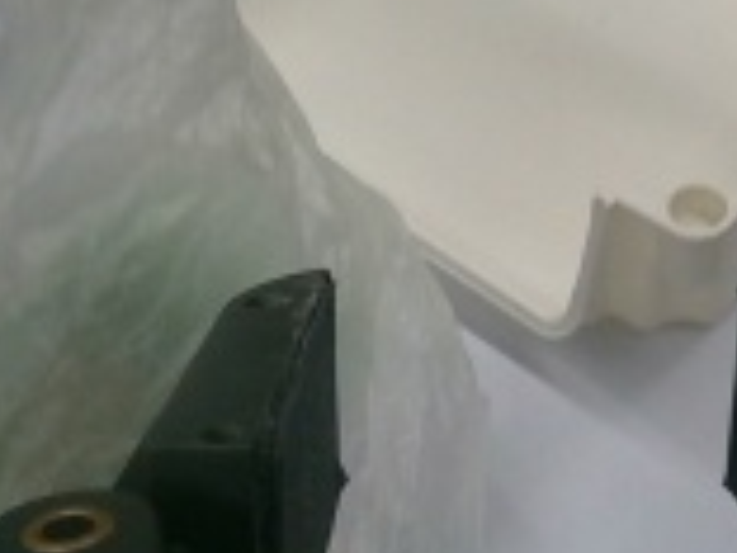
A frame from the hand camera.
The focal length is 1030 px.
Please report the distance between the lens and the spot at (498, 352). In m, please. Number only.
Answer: 0.34
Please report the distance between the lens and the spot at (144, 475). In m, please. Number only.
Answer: 0.07
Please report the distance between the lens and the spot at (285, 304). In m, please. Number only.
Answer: 0.10
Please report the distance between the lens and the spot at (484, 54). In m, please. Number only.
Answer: 0.43
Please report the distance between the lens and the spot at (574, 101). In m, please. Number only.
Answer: 0.40
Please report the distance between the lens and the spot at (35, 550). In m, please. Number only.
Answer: 0.07
